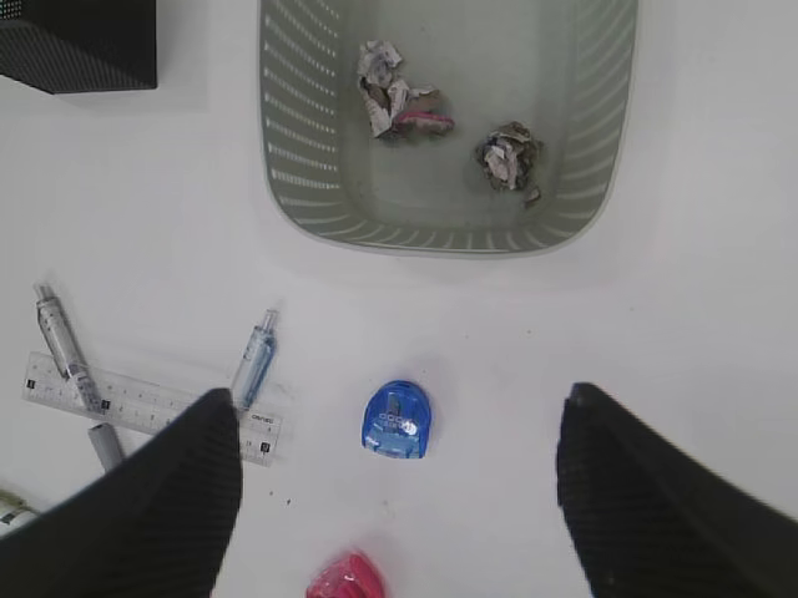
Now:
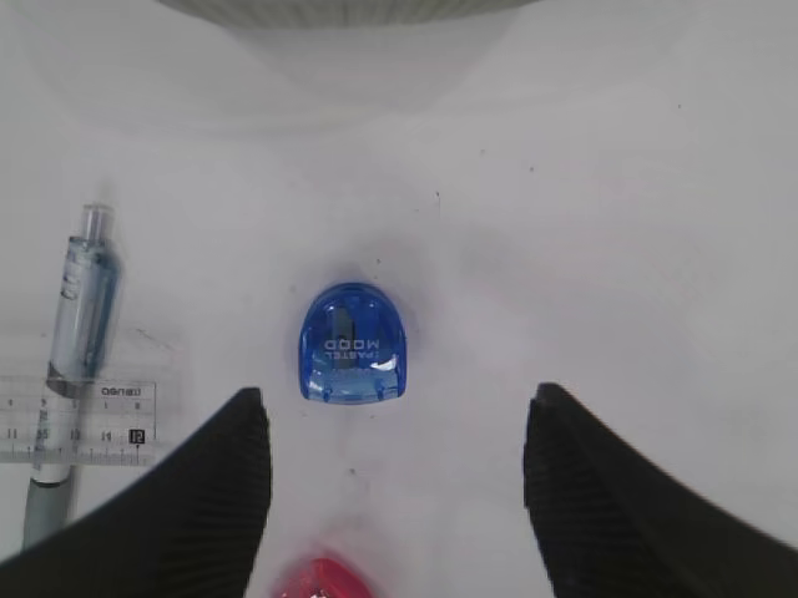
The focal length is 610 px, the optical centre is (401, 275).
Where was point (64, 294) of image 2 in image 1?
[245, 357]
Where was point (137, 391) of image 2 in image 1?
[271, 420]
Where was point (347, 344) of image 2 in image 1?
[392, 418]
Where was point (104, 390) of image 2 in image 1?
[253, 416]
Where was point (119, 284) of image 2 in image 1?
[274, 356]
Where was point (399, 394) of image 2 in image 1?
[420, 457]
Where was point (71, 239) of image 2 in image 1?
[255, 328]
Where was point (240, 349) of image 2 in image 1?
[332, 408]
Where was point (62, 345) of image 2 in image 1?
[238, 385]
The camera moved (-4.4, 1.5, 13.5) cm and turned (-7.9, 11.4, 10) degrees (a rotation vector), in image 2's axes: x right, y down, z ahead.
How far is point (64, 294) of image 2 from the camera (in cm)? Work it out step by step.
Same point in image 1: (245, 357)
Lens distortion: small
With the camera's turn undone = (245, 357) rotated by (7.9, -11.4, -10) degrees = (121, 314)
Shift in x = 121 - 64 = 57 px
Pixels from centre = 121 - 401 = -280 px
Depth = (focal length * move right - pixels from centre * move ahead) / shift = (610 * (-4.4) - (-280) * 13.5) / 57 = (-2684 - (-3780)) / 57 = 1096 / 57 = 19.2 cm
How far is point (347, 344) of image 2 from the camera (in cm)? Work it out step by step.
Same point in image 1: (392, 418)
Lens distortion: small
With the camera's turn undone = (392, 418) rotated by (7.9, -11.4, -10) degrees = (289, 344)
Shift in x = 289 - 347 = -58 px
Pixels from centre = 289 - 401 = -112 px
Depth = (focal length * move right - pixels from centre * move ahead) / shift = (610 * (-4.4) - (-112) * 13.5) / (-58) = (-2684 - (-1512)) / (-58) = -1172 / (-58) = 20.2 cm
